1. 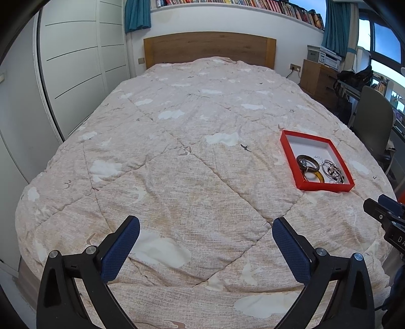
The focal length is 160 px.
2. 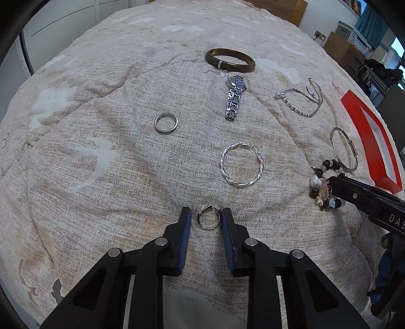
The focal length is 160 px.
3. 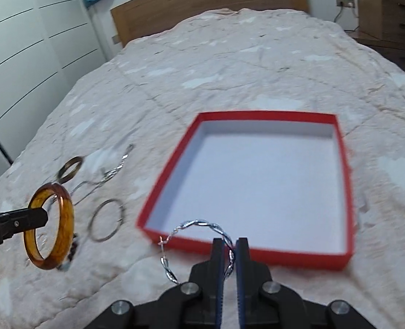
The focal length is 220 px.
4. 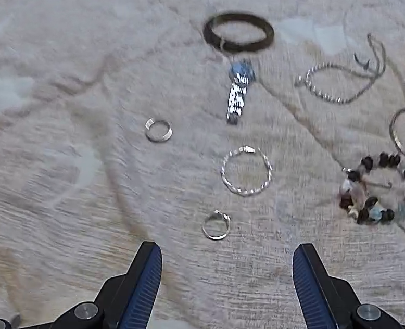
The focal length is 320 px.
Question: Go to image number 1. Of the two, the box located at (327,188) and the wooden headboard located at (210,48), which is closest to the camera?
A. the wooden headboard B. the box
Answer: B.

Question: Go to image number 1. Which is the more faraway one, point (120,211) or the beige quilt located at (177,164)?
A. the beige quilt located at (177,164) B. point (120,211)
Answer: A.

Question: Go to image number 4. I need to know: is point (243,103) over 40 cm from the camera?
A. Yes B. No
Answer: B.

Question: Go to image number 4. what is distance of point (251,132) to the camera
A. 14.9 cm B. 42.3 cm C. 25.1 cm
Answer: C.

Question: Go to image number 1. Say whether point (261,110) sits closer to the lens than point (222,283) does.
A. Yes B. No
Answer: B.

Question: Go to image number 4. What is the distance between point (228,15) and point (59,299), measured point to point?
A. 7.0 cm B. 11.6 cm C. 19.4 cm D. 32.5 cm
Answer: D.

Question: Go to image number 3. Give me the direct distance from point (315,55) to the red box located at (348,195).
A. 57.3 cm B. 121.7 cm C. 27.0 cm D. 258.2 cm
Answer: A.

